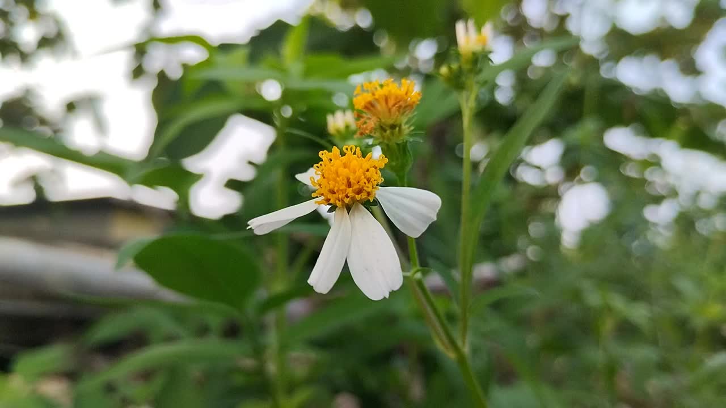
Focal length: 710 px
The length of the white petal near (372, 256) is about 1.1 cm.
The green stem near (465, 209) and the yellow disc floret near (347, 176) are 2.2 cm apart.
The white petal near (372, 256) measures 0.6 cm across.
